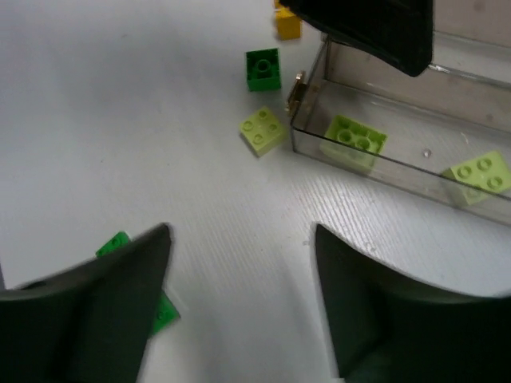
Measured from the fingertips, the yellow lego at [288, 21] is 23.3 centimeters away.
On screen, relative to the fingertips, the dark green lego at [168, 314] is lower.
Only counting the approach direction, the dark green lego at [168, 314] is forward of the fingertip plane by 0.7 centimeters.
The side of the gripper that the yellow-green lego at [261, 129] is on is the right.
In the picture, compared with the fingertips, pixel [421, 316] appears lower.
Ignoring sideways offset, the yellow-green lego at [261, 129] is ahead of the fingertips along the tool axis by 14.1 centimeters.
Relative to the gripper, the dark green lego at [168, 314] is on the left.
